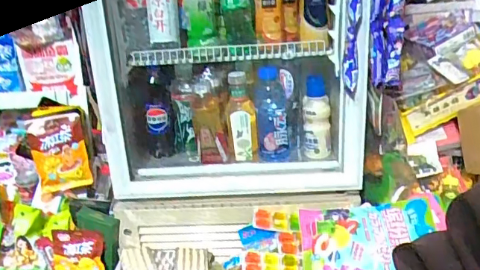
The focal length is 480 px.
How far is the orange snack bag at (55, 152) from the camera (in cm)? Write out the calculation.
Opposite edges: (51, 115), (67, 189)
Physical size ≈ 16.7 cm
Size in the image = sqrt((67 - 51)^2 + (189 - 115)^2) = 76 px
Depth = focal length * physical size / size in the image = 480 * 16.7 / 76 = 105.5 cm
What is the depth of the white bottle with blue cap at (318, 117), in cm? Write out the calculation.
Opposite edges: (317, 75), (317, 160)
Physical size ≈ 18.7 cm
Size in the image = 160 - 75 = 85 px
Depth = focal length * physical size / size in the image = 480 * 18.7 / 85 = 105.6 cm
